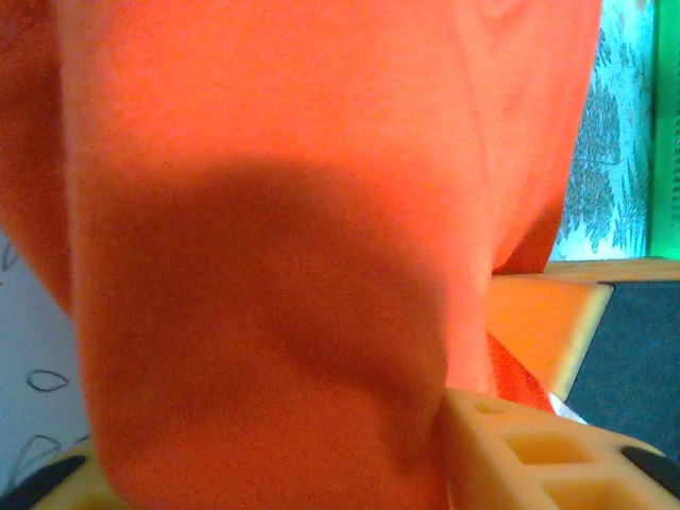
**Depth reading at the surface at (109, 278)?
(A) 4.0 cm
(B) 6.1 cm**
(B) 6.1 cm

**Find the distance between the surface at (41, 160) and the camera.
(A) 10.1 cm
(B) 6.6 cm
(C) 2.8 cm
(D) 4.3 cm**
(B) 6.6 cm

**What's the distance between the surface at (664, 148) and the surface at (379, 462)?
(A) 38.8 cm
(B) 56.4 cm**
(A) 38.8 cm

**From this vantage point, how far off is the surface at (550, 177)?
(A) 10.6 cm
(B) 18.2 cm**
(B) 18.2 cm

